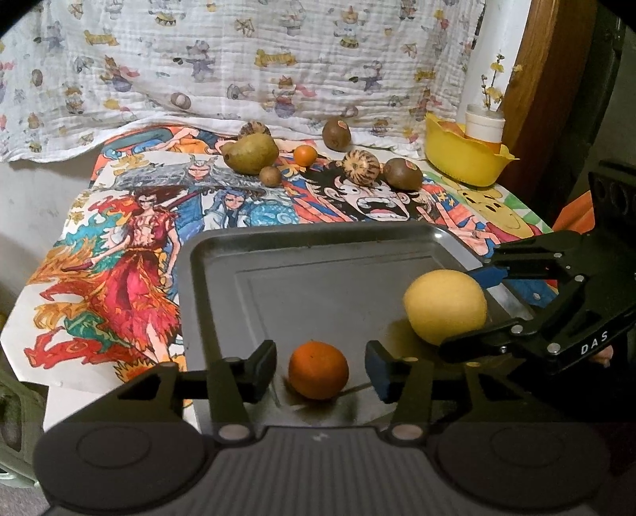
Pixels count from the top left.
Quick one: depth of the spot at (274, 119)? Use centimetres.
46.2 cm
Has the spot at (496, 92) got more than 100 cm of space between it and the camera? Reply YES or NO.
NO
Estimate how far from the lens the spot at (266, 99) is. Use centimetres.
43.3 cm
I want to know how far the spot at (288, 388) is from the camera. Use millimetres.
166 mm
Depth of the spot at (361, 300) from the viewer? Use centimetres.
23.5 cm
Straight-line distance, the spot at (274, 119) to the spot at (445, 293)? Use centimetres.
43.3 cm
